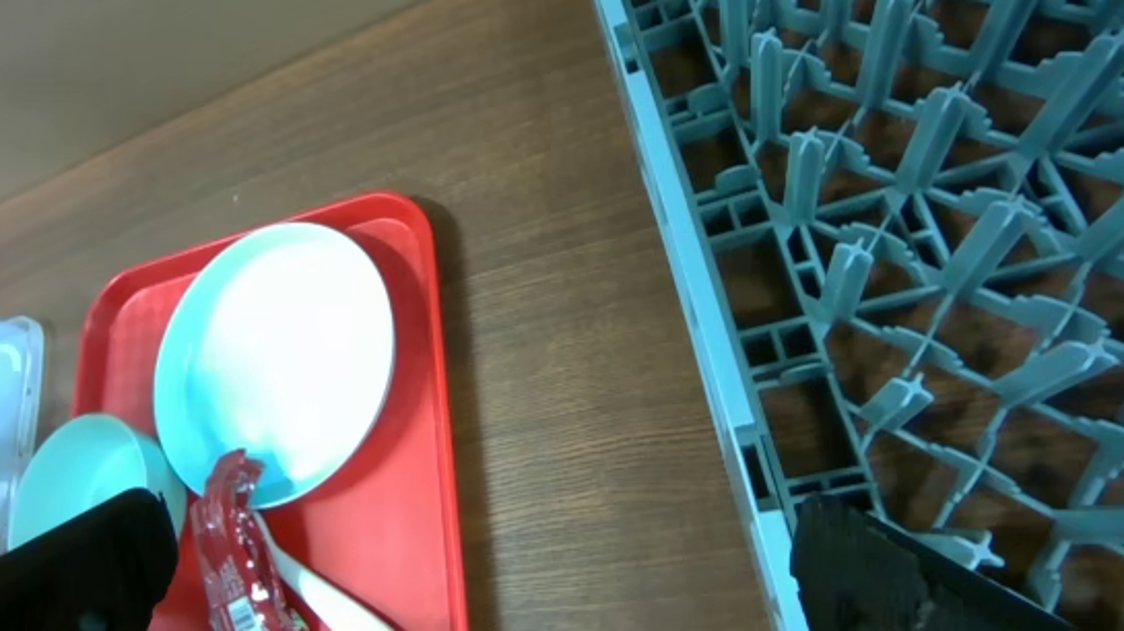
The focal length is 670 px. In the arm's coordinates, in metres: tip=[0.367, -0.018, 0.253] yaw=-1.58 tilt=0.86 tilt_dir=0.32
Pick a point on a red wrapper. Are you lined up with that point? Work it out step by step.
Red wrapper: at (248, 588)
Spot straight below the gripper: (669, 533)
Gap right in the picture ≈ -0.227 m
Gap up in the picture ≈ -0.029 m
Picture right, in the arm's axes = (cos(yaw), sin(yaw)) = (cos(-1.58), sin(-1.58)) = (-0.009, -1.000)
Picture up, in the arm's axes = (-sin(yaw), cos(yaw)) = (1.000, -0.009)
Move = gap right × picture right + gap up × picture up = -0.227 × (-0.009, -1.000) + (-0.029) × (1.000, -0.009) = (-0.027, 0.227) m
Target = tip + move = (0.367, -0.018) + (-0.027, 0.227) = (0.340, 0.209) m
Length of the move = √((-0.027)² + 0.227²) = 0.229 m
Lined up (within 0.02 m)? 0.229 ≥ 0.02, so no
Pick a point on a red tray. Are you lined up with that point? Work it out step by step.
Red tray: at (368, 528)
Spot straight below the gripper: (669, 533)
Gap right in the picture ≈ -0.168 m
Gap up in the picture ≈ 0.002 m
Picture right, in the arm's axes = (cos(yaw), sin(yaw)) = (cos(-1.58), sin(-1.58)) = (-0.009, -1.000)
Picture up, in the arm's axes = (-sin(yaw), cos(yaw)) = (1.000, -0.009)
Move = gap right × picture right + gap up × picture up = -0.168 × (-0.009, -1.000) + 0.002 × (1.000, -0.009) = (0.004, 0.168) m
Target = tip + move = (0.367, -0.018) + (0.004, 0.168) = (0.371, 0.150) m
Length of the move = √(0.004² + 0.168²) = 0.168 m
Lined up (within 0.02 m)? 0.168 ≥ 0.02, so no
